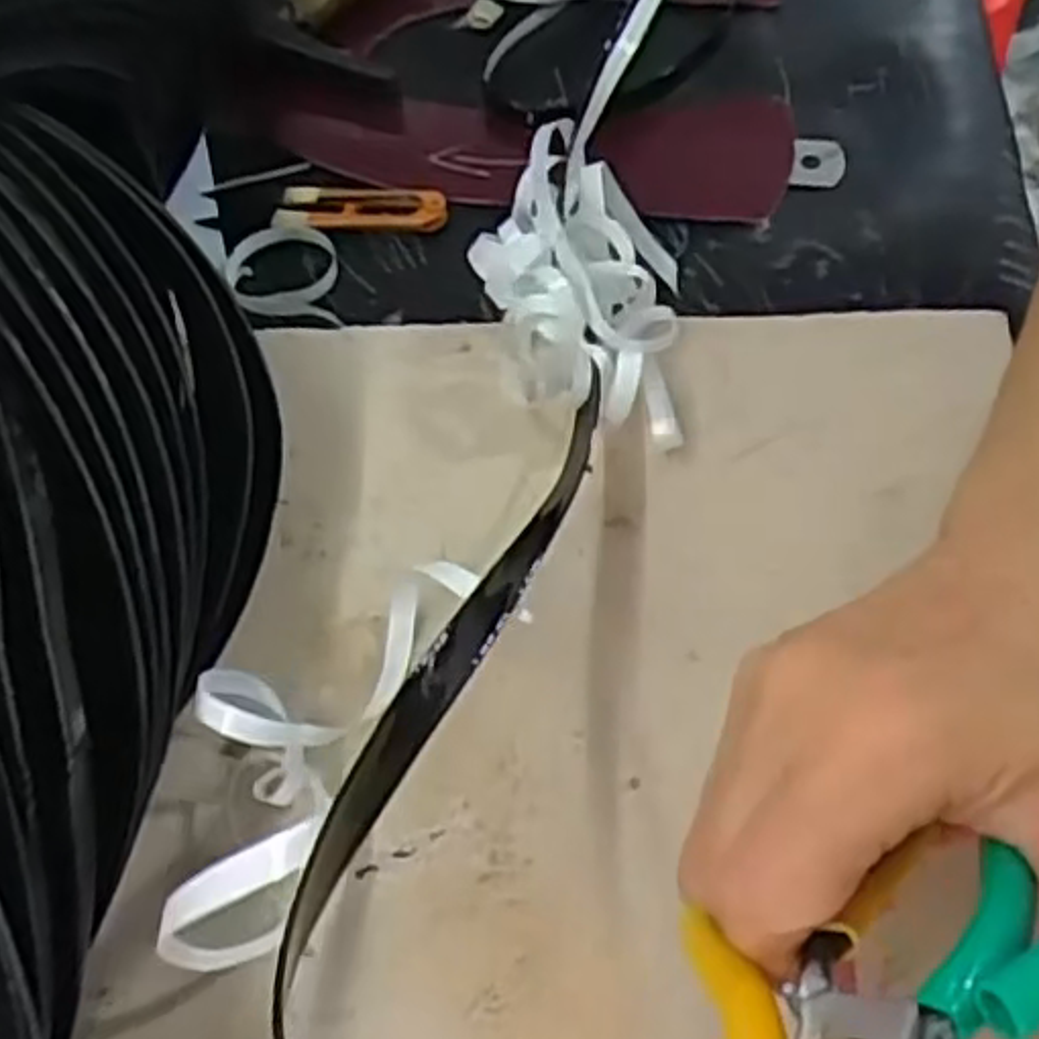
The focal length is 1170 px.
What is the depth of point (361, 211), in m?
0.481
